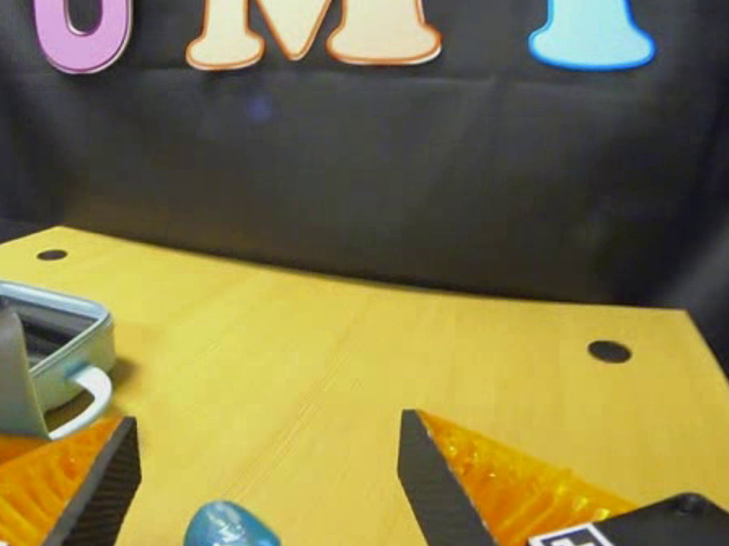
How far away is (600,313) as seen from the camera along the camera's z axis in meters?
0.683

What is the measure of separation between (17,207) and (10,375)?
919 millimetres

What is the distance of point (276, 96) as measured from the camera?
69.6cm

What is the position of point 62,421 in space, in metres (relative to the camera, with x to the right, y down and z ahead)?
(-0.269, 0.169, 0.413)

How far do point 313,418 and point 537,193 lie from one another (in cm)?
45.1

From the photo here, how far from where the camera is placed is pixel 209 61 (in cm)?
68.6

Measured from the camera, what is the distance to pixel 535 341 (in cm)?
61.8

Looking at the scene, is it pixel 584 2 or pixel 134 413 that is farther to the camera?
pixel 584 2

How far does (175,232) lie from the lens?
84.4 cm

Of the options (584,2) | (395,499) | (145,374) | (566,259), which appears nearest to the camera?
(395,499)

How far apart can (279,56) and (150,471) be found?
61.5 centimetres

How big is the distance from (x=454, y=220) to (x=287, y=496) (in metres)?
0.487

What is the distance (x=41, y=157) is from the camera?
0.832 meters

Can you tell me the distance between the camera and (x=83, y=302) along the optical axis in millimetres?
495

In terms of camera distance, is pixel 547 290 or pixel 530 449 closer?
pixel 530 449

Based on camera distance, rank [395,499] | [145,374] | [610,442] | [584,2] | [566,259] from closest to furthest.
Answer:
[395,499] → [610,442] → [145,374] → [584,2] → [566,259]

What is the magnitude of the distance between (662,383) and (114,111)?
904 millimetres

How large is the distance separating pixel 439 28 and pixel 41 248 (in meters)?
0.778

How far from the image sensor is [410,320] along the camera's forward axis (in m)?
0.667

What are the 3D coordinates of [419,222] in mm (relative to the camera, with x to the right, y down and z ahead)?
(80, -79, 740)

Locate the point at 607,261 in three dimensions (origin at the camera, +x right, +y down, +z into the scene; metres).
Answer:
(0.361, -0.006, 0.720)

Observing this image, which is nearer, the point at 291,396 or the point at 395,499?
the point at 395,499

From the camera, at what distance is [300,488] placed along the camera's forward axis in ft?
1.271
